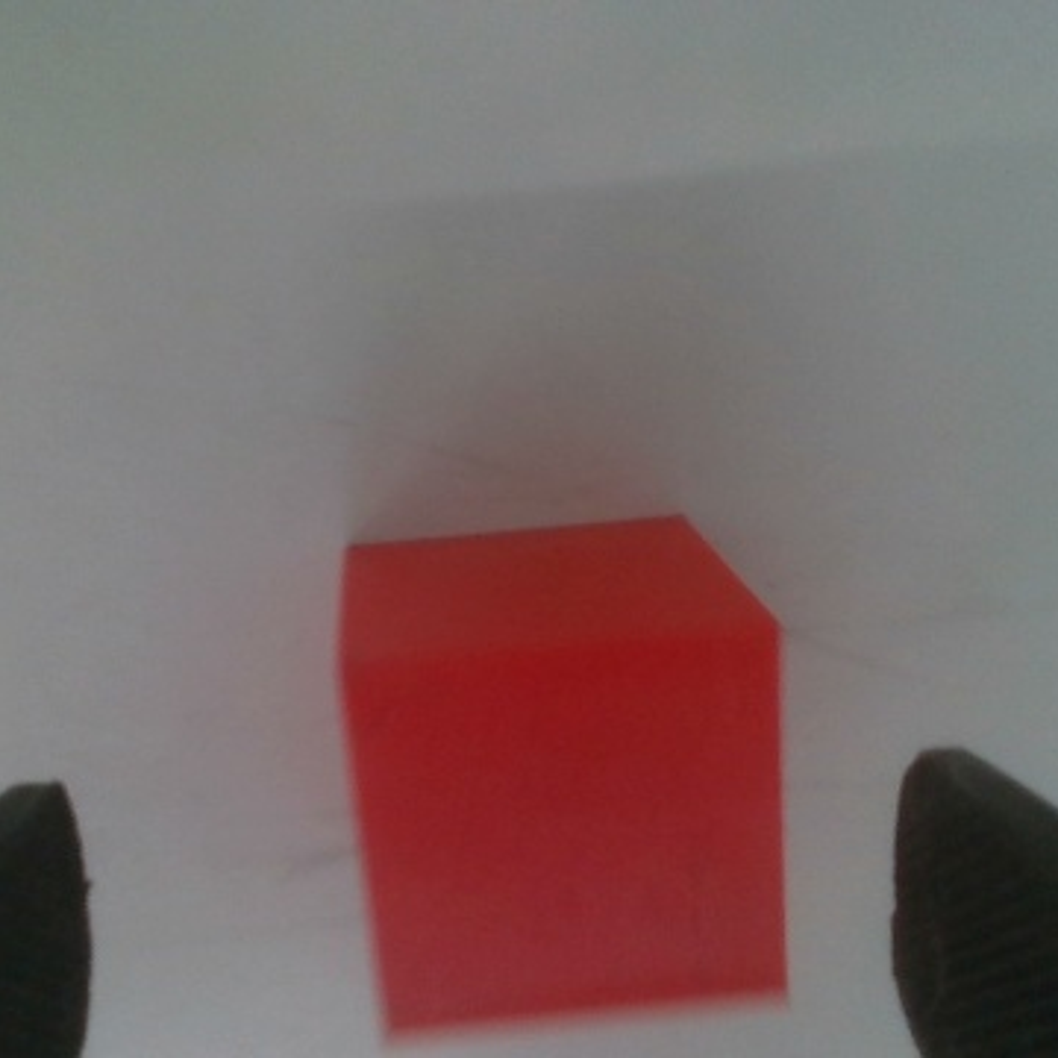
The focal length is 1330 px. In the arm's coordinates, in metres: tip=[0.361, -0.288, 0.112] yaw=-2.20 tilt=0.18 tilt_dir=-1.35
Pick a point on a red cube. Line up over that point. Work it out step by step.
Red cube: pixel (559, 650)
Spot straight below the gripper: (473, 760)
Error right in the picture ≈ 0.010 m
Error up in the picture ≈ 0.012 m
Picture right, in the arm's axes = (cos(yaw), sin(yaw)) = (cos(-2.20), sin(-2.20)) = (-0.589, -0.808)
Picture up, in the arm's axes = (-sin(yaw), cos(yaw)) = (0.808, -0.589)
Move = error right × picture right + error up × picture up = 0.010 × (-0.589, -0.808) + 0.012 × (0.808, -0.589) = (0.004, -0.015) m
Target = tip + move = (0.361, -0.288) + (0.004, -0.015) = (0.365, -0.303) m
Length of the move = √(0.004² + (-0.015)²) = 0.016 m
Lined up already (within 0.02 m)? 0.016 < 0.02, so yes
